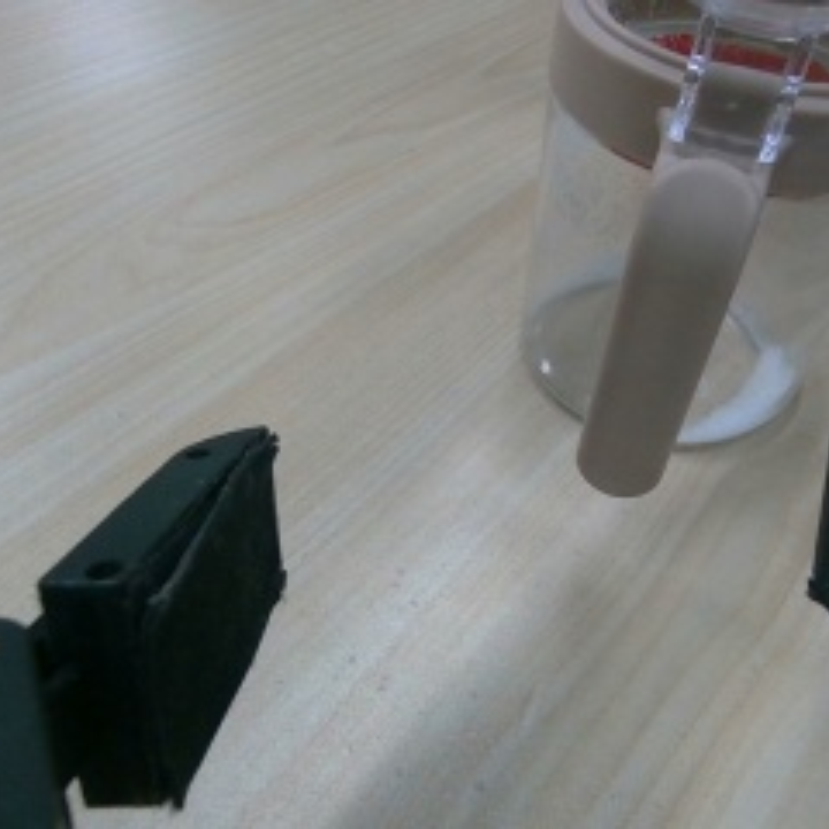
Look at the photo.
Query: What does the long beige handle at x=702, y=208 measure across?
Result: 1.8 cm
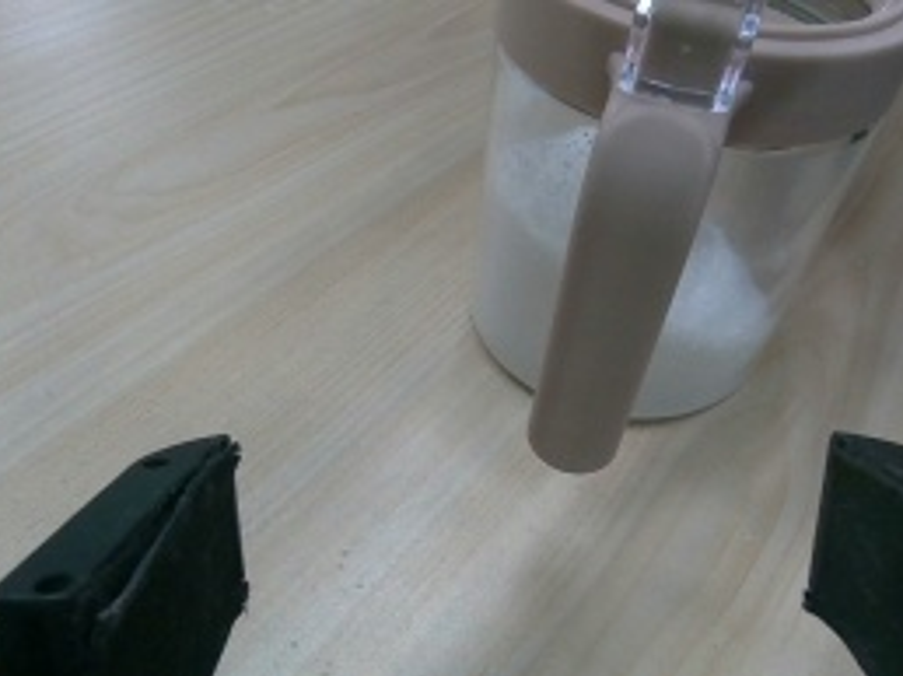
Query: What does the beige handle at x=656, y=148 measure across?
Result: 1.7 cm
